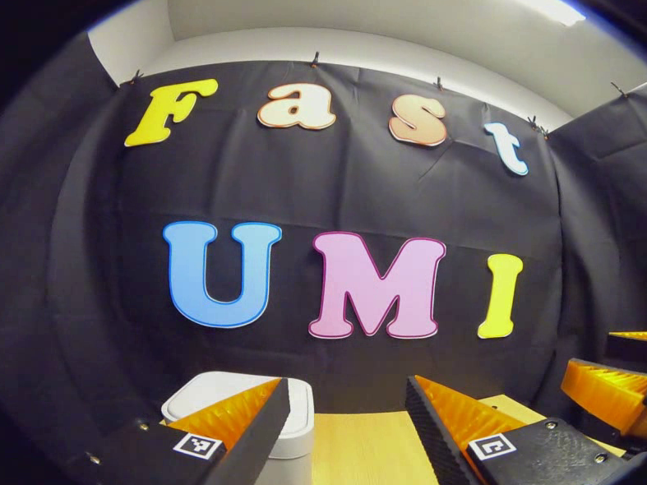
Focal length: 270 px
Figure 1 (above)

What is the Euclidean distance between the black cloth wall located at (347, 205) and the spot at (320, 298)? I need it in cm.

28.9

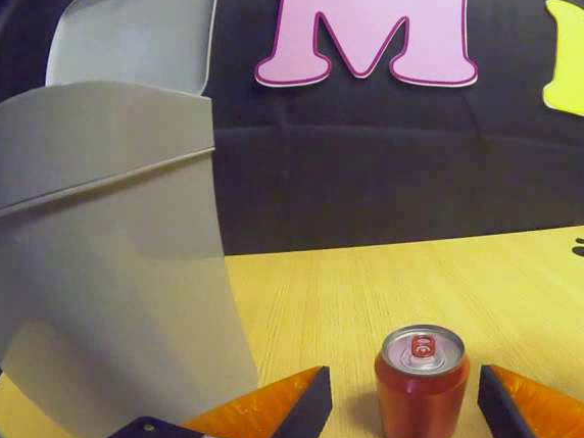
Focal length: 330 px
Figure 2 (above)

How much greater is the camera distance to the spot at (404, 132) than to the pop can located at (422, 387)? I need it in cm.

33.4

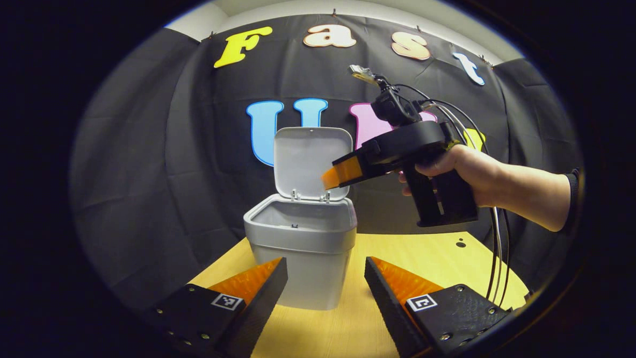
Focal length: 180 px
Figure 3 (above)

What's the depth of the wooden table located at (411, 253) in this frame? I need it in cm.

55.0

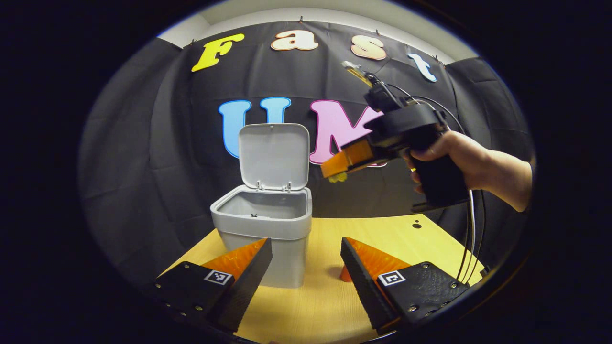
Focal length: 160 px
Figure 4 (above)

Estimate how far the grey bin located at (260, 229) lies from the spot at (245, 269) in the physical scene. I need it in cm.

16.7

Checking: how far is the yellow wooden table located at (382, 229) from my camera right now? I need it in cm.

62.6

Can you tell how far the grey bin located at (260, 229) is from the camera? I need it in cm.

24.7

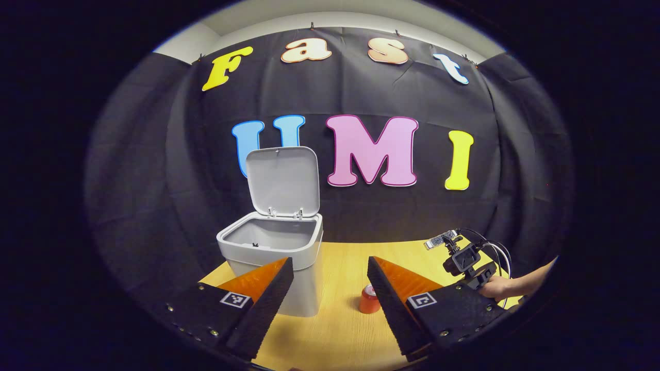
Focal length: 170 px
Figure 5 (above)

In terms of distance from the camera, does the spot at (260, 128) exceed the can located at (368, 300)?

Yes.

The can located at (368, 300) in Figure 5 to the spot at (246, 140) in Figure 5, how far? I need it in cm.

77.3

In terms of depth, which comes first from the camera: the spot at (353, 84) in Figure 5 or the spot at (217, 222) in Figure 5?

spot at (353, 84) in Figure 5

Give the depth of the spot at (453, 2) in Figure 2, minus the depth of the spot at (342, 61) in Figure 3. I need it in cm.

-16.7

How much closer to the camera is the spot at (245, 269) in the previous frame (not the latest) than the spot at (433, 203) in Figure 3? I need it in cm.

7.4

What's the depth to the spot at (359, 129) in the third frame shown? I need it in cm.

61.4

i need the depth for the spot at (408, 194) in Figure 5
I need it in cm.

62.9

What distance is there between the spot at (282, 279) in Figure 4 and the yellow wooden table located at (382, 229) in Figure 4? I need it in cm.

52.8

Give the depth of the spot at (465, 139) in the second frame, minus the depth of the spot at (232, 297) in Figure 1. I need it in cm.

-16.2

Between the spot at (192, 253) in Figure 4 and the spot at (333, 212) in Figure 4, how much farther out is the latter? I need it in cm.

34.4

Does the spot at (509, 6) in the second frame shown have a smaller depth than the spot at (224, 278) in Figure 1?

Yes.

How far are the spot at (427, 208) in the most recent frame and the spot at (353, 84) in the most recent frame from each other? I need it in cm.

67.1

